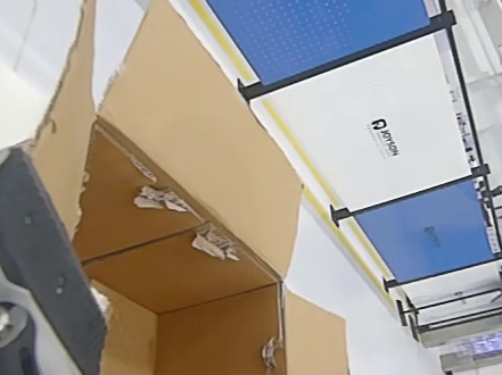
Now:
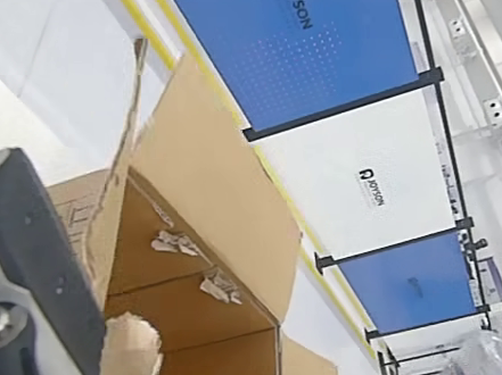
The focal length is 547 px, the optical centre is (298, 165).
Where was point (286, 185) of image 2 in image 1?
[297, 139]
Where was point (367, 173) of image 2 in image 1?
[379, 123]
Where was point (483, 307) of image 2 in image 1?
[501, 253]
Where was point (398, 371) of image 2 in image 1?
[418, 318]
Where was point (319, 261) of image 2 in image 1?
[334, 214]
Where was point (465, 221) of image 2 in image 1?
[481, 168]
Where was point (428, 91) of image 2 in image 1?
[440, 36]
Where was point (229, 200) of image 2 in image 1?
[218, 153]
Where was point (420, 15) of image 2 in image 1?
out of view
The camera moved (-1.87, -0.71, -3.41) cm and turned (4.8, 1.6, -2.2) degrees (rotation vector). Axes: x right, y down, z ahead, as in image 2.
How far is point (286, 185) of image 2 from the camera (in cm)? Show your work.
In image 1: (297, 139)
Lens distortion: small
Without the rotation = (297, 139) rotated by (-4.8, -1.6, 2.2) degrees = (282, 185)
Parallax in x = 282 - 286 = -4 px, too small to triangulate
Depth by eye: about 337.0 cm
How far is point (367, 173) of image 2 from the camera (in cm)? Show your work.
In image 1: (379, 123)
Lens distortion: small
Without the rotation = (379, 123) rotated by (-4.8, -1.6, 2.2) degrees = (364, 172)
Parallax in x = 364 - 367 = -3 px, too small to triangulate
Depth by eye: about 328.6 cm
